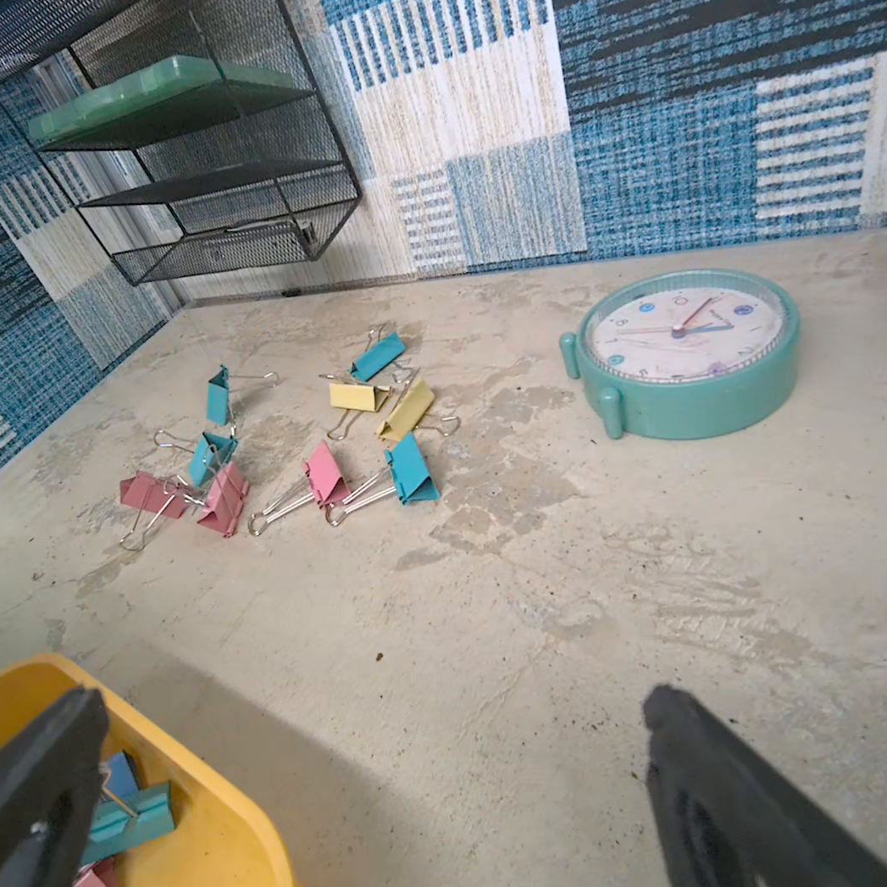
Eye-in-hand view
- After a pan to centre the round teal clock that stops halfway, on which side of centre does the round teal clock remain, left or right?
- right
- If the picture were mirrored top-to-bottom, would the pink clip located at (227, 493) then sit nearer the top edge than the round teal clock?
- yes
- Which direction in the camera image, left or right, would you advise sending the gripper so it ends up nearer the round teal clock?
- right
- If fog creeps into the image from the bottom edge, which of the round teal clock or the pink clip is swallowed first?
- the pink clip
